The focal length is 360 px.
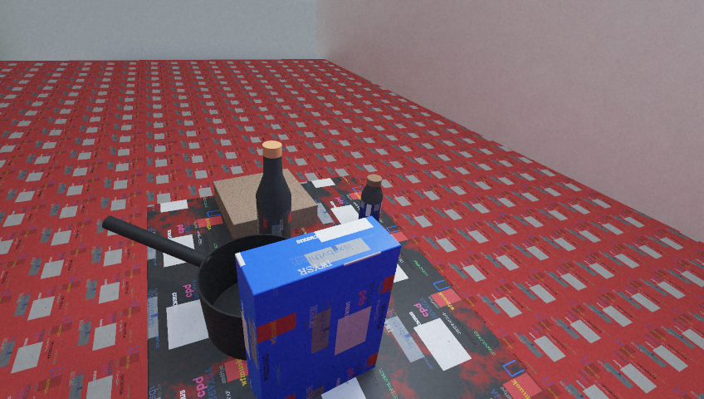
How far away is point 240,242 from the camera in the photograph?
58.6 cm

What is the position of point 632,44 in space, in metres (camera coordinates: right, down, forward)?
(1.602, -0.885, 2.060)

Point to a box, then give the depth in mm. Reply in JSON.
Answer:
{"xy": [315, 307], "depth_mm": 374}

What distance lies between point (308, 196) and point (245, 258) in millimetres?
435

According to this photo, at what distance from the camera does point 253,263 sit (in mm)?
349

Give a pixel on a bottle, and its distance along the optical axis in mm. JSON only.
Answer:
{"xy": [273, 194], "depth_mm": 593}

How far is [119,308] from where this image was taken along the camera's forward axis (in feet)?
4.240

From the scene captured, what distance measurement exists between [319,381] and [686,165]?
245.6 centimetres

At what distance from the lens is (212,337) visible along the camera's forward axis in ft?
1.692

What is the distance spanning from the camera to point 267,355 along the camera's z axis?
37.3 cm

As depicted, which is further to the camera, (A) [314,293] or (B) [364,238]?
(B) [364,238]

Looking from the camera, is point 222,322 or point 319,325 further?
point 222,322

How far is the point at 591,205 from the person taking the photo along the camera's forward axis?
2.227 metres

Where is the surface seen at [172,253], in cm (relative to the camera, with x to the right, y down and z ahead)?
(-26.9, 8.0, 53.9)

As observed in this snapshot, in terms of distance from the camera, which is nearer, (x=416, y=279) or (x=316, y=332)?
(x=316, y=332)

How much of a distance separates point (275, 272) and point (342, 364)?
0.649ft

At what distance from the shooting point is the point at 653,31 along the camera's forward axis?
6.455ft

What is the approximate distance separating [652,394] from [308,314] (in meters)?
1.441

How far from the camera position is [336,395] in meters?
0.480
